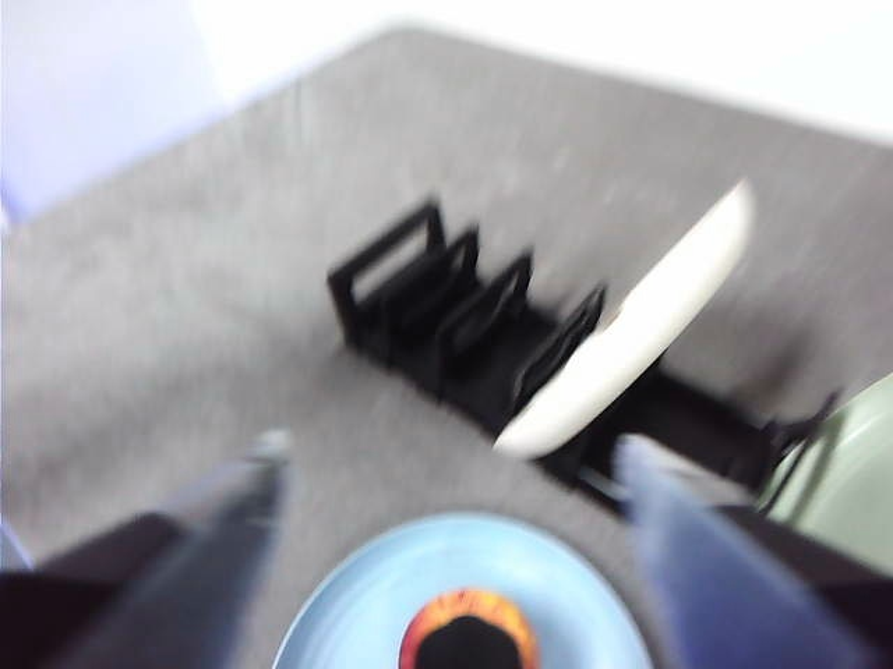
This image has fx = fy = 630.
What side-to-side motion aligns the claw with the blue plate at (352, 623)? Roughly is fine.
About 6 cm to the left.

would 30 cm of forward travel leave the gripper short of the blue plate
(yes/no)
no

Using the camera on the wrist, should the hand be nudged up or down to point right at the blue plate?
Looks like down.

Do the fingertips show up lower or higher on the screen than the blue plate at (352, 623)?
In the photo, the fingertips appear higher than the blue plate at (352, 623).

